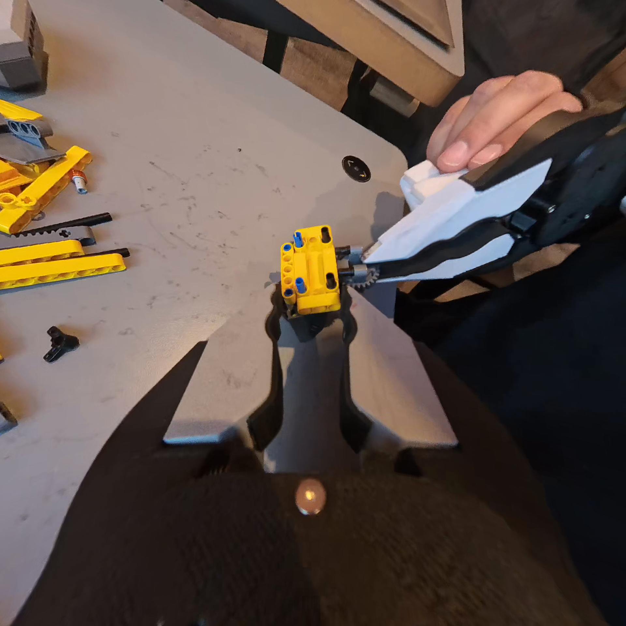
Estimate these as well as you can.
**Question:** Between the yellow block assembly @ x=311, y=267 and point x=481, y=45, which is nearer the lens?
**Answer:** The yellow block assembly @ x=311, y=267.

**Question:** I need to know: is point x=216, y=620 nearer the camera than point x=165, y=90 is?
**Answer:** Yep.

**Question:** Which one's nearer, point x=295, y=126 or the grey table @ x=176, y=142?
**Answer:** The grey table @ x=176, y=142.

**Question:** Estimate depth: point x=390, y=11.
**Answer:** 248 mm.

